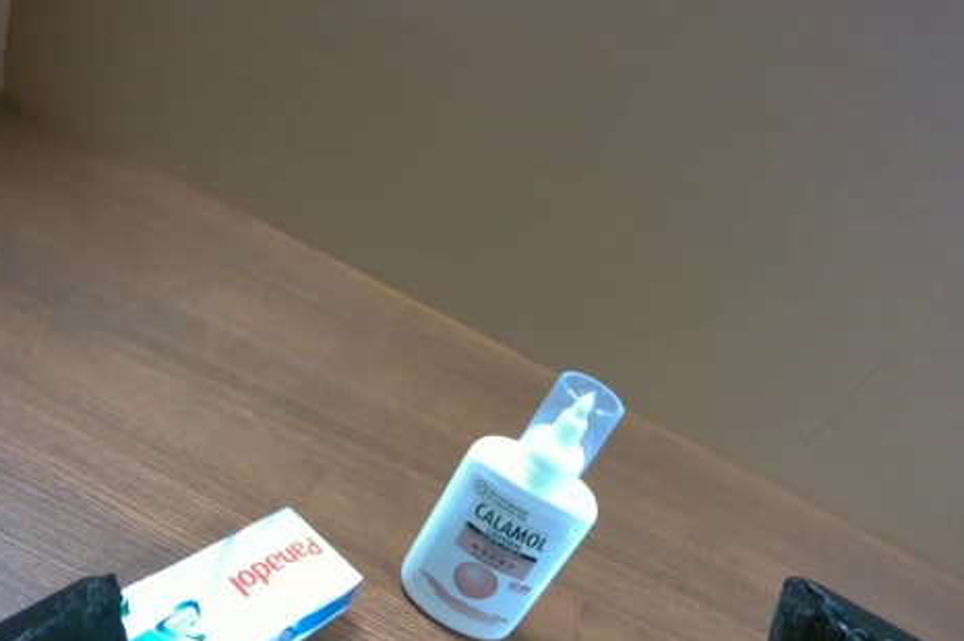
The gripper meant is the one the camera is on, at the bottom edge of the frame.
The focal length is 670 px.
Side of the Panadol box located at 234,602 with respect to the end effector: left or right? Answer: Confirmed: left.
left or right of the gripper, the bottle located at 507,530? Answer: It's right for the bottle located at 507,530.
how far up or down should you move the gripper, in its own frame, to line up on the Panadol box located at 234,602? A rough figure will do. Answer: You'd move 0.12 metres down.
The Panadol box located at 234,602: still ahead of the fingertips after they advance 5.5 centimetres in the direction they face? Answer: Yes
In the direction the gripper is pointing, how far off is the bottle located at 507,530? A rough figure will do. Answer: 0.16 metres along the approach axis.
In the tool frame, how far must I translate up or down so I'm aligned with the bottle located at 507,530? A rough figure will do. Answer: Go 0.12 metres down.
